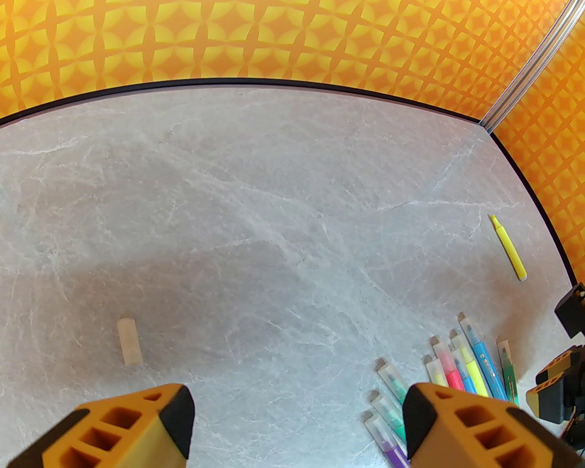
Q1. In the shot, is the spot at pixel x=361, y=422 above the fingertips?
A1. no

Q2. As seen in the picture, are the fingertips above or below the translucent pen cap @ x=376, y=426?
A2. above

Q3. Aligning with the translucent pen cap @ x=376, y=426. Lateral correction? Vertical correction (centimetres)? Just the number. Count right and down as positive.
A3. [8.2, 15.8]

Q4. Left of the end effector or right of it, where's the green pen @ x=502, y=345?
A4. right

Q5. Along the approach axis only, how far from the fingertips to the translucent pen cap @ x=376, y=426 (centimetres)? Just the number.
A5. 6.3

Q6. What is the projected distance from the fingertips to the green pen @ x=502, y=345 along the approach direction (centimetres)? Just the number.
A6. 14.5

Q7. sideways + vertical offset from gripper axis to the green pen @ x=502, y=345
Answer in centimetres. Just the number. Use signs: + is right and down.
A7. [29.0, 17.6]

